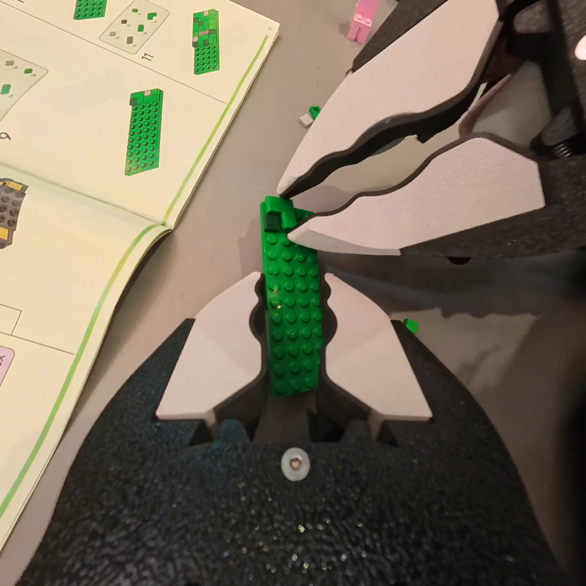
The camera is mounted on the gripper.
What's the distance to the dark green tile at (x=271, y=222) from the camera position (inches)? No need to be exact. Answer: 5 inches.
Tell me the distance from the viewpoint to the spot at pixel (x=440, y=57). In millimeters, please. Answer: The depth is 77 millimeters.
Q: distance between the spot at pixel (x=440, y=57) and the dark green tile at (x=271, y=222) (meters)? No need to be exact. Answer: About 0.08 meters.
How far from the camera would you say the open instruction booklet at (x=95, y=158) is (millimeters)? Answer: 140 millimeters from the camera.
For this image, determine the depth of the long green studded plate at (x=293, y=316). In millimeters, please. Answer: Estimated at 123 millimeters.
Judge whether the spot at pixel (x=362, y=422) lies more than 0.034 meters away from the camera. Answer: yes
